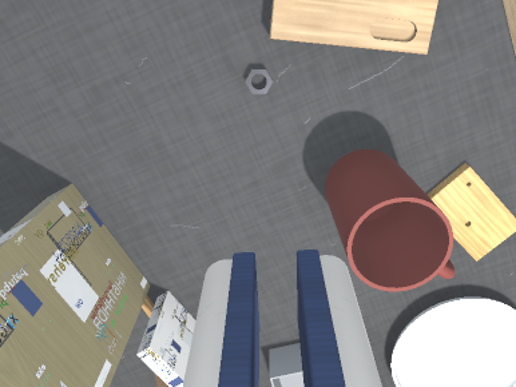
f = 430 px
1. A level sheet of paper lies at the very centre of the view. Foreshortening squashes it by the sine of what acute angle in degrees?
67°
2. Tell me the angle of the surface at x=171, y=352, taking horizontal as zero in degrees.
90°
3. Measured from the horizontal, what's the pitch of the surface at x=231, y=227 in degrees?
0°
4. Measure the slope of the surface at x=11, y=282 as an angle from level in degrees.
90°
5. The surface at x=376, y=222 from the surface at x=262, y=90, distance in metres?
0.16 m
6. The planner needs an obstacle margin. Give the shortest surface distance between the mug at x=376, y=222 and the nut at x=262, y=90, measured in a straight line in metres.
0.09 m
